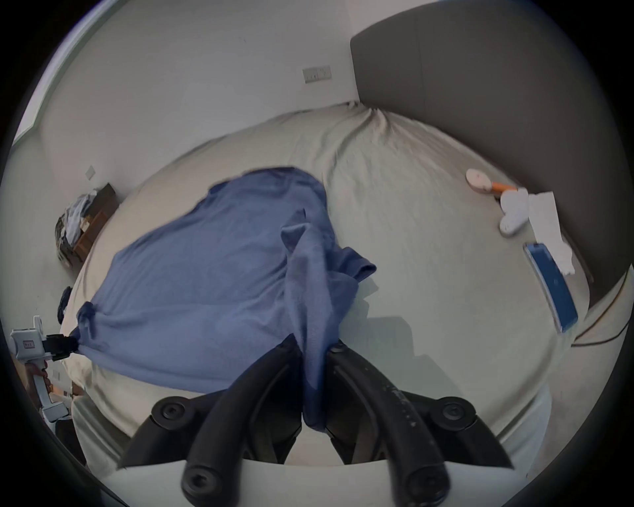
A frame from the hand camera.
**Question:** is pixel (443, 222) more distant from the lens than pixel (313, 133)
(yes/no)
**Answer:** no

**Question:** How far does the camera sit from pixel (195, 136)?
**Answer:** 97.8cm

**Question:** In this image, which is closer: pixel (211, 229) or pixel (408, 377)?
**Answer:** pixel (408, 377)

